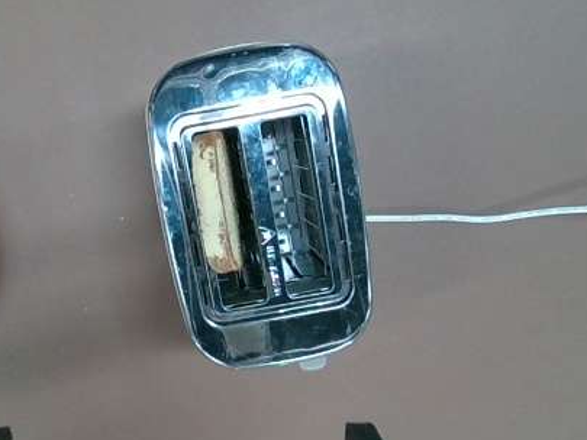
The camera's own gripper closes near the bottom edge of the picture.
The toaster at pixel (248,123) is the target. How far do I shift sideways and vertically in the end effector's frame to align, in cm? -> 3.6 centimetres to the right, 10.9 centimetres up.
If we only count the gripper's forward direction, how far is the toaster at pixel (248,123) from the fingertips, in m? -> 0.266 metres.
